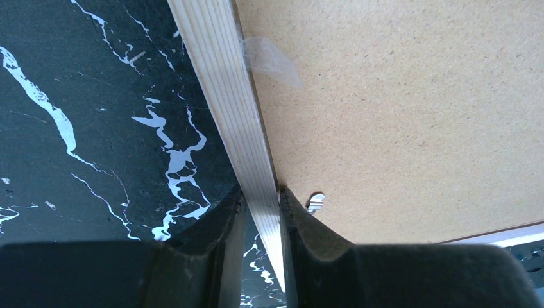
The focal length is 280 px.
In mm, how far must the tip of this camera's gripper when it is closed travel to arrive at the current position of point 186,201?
47

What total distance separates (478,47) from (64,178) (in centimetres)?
19.3

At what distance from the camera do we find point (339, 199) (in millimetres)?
164

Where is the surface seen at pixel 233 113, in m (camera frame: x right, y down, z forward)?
(-0.013, -0.017, 0.107)

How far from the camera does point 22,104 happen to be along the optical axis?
0.106 metres

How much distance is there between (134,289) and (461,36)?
129 millimetres

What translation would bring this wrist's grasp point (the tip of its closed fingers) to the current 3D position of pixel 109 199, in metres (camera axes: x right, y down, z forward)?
(-0.085, 0.006, 0.003)

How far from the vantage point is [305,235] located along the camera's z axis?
3.17 inches

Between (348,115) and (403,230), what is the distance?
0.123 metres

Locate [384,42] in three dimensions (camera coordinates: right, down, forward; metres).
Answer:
(0.043, -0.042, 0.101)

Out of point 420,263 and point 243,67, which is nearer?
point 420,263

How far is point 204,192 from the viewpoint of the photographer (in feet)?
0.516

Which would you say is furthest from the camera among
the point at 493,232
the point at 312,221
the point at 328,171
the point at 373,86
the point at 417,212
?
the point at 493,232

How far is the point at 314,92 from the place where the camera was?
0.113 m

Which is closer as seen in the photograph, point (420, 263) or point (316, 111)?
point (420, 263)

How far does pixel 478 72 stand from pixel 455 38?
0.075 feet

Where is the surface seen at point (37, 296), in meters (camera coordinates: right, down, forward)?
(-0.025, 0.015, 0.030)

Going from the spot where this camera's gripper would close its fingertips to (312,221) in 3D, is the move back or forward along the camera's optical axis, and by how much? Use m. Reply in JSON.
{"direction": "back", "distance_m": 0.057}

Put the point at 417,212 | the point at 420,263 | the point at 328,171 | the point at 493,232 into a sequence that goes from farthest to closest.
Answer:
the point at 493,232, the point at 417,212, the point at 328,171, the point at 420,263

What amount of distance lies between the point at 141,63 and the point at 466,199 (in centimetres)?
20.3

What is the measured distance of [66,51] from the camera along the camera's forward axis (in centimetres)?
9.4

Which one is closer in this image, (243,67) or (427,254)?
(427,254)

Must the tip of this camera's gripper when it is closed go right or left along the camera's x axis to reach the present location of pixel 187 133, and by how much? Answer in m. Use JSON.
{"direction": "left", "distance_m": 0.034}

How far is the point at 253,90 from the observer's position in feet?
0.340

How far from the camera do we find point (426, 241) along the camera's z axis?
216mm

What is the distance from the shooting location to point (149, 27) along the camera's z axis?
0.302 feet

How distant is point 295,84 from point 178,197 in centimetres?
9.4
